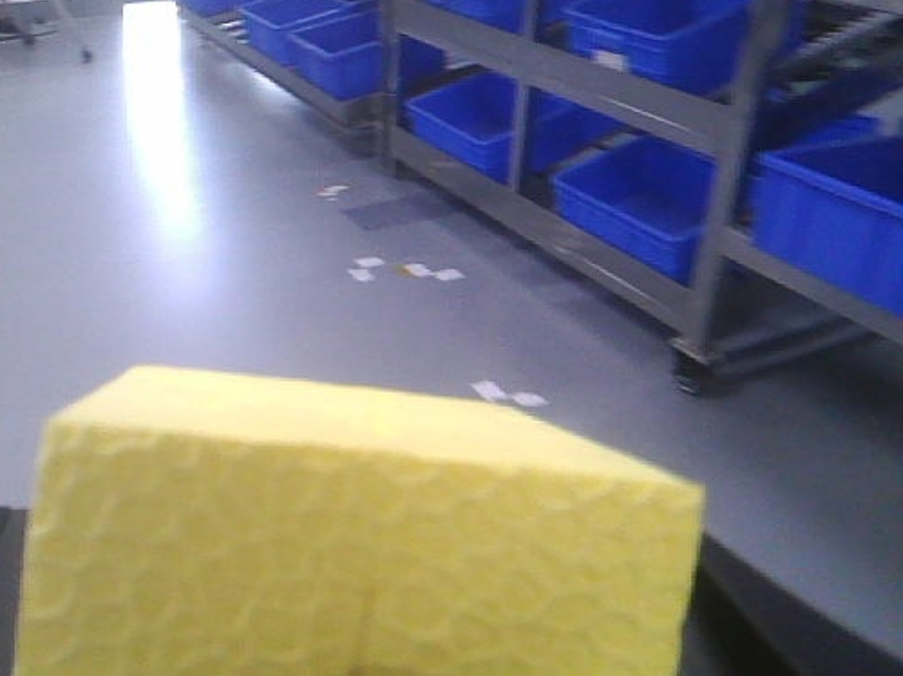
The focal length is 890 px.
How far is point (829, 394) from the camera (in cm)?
187.2
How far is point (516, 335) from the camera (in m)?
2.10
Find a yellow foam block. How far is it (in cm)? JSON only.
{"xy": [350, 595], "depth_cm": 7.5}
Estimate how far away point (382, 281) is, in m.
2.34
